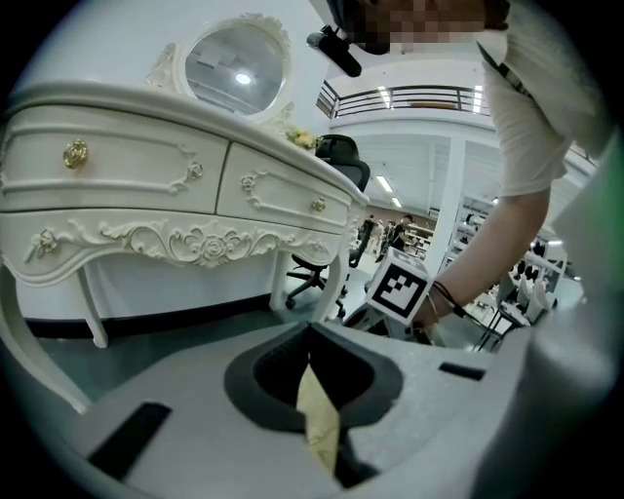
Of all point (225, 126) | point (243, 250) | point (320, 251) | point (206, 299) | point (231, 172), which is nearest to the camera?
point (225, 126)

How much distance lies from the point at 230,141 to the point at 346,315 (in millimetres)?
1168

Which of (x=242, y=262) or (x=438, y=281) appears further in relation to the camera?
(x=242, y=262)

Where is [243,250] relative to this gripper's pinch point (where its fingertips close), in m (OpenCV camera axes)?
(-0.132, -0.049, 0.144)

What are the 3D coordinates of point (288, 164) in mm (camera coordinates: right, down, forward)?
(-44, -158, 253)

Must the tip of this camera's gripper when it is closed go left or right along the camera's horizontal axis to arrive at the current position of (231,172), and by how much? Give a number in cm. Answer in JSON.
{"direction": "left", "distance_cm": 13.3}

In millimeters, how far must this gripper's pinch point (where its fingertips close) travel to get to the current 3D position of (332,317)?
994

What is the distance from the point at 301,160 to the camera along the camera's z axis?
257 mm

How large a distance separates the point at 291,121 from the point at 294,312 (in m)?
1.115

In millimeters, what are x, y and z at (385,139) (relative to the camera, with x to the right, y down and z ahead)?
(1384, -2035, 2216)

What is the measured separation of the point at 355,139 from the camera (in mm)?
2540

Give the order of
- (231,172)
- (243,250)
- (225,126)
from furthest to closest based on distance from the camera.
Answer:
(243,250) > (231,172) > (225,126)

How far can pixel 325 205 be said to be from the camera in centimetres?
33.0

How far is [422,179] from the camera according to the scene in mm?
3285

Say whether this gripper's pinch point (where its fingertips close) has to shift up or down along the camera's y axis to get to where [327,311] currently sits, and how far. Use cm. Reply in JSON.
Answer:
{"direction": "down", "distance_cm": 22.3}

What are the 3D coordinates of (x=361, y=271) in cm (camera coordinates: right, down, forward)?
(83.2, 38.5, 237.8)

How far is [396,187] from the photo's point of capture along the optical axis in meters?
4.225

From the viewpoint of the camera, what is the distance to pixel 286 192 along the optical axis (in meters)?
0.276

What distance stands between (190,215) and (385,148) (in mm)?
3739

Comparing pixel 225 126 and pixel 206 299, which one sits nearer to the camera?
pixel 225 126

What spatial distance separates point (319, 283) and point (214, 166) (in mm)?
1128

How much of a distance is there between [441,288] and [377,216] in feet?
18.947

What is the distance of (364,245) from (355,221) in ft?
1.968

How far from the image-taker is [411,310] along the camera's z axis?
145 millimetres

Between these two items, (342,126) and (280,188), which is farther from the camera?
(342,126)

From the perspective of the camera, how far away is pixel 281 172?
252 millimetres

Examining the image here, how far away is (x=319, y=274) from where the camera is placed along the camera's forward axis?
47.41 inches
